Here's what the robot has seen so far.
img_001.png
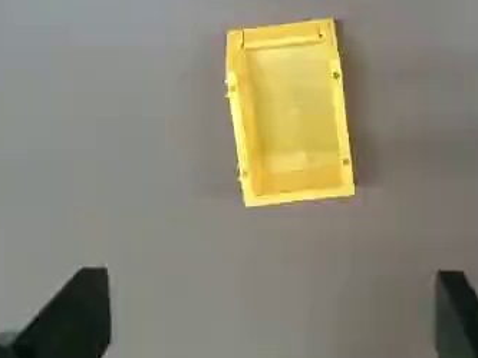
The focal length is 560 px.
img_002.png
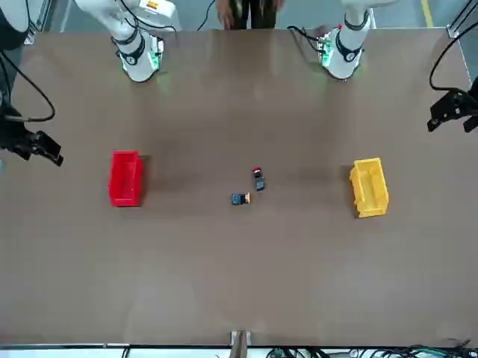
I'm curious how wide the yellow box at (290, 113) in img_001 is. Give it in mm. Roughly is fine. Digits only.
117

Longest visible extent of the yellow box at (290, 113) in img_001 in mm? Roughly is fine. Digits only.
186

